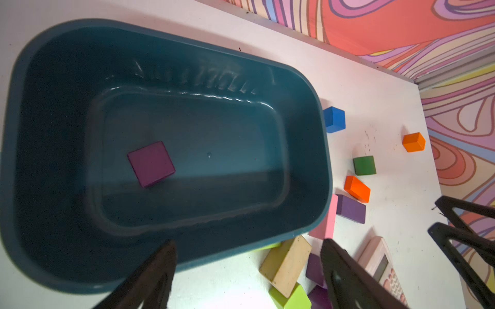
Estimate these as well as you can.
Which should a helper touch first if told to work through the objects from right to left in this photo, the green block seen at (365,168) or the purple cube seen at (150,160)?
the green block
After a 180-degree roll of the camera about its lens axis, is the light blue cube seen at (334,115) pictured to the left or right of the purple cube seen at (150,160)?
left
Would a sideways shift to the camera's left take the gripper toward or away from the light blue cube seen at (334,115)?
away from
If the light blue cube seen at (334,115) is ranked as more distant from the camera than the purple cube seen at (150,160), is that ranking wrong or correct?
correct
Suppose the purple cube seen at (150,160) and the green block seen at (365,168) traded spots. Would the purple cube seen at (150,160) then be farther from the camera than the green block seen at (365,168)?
yes
